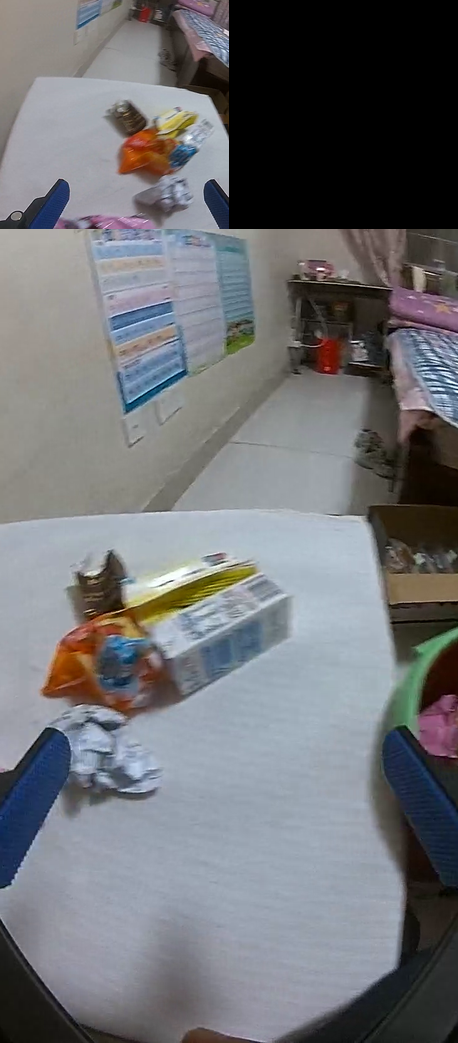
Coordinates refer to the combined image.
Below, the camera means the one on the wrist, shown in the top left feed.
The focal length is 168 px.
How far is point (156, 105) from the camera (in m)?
0.425
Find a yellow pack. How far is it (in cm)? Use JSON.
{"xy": [176, 119], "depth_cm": 36.4}
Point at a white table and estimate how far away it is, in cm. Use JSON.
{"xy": [61, 142], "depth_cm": 30.2}
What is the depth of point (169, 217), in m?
0.266
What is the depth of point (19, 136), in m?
0.282
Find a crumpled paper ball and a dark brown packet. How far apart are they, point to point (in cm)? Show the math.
Crumpled paper ball: at (165, 194), depth ≈ 24.4 cm
Dark brown packet: at (127, 117), depth ≈ 35.6 cm
Difference in the image plane ≈ 14.5 cm
Depth difference = 35.6 − 24.4 = 11.2 cm
Total distance = √(difference in the image plane² + depth difference²) = √(14.5² + 11.2²) = 18.3 cm
